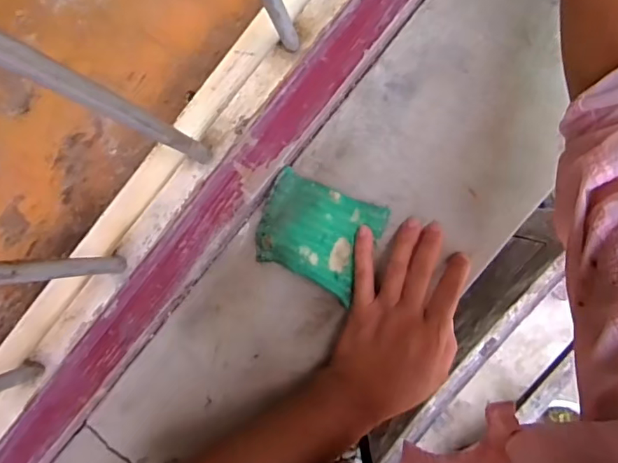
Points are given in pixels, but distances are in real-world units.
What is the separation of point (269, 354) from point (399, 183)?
0.607 ft

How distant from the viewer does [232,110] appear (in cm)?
40.9

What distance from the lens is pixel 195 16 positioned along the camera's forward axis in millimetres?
492

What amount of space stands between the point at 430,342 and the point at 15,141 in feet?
1.513

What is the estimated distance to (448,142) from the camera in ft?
1.371

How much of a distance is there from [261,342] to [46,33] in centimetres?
38.8

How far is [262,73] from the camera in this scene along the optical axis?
40.5 cm

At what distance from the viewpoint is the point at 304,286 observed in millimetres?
433

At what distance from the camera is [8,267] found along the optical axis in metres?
0.292

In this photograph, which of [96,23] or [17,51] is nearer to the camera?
[17,51]

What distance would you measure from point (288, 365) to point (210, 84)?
24.7 centimetres

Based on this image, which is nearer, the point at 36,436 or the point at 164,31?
the point at 36,436

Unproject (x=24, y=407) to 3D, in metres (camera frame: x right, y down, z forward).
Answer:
(-0.245, 0.152, 0.438)

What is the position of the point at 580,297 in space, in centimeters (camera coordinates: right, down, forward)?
(14.8, 3.6, 26.8)

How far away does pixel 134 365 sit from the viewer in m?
0.454

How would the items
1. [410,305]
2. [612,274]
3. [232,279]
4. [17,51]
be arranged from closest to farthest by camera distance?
[17,51] → [612,274] → [410,305] → [232,279]

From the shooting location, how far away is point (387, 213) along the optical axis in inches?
16.68

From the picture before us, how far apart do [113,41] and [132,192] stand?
184 millimetres

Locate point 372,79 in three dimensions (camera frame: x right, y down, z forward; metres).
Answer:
(0.055, -0.130, 0.427)

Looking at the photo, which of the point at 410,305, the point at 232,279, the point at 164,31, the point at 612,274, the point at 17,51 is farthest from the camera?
the point at 164,31

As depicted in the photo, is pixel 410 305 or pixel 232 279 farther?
pixel 232 279

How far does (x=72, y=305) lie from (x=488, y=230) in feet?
1.167

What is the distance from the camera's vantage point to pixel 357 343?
1.310 ft
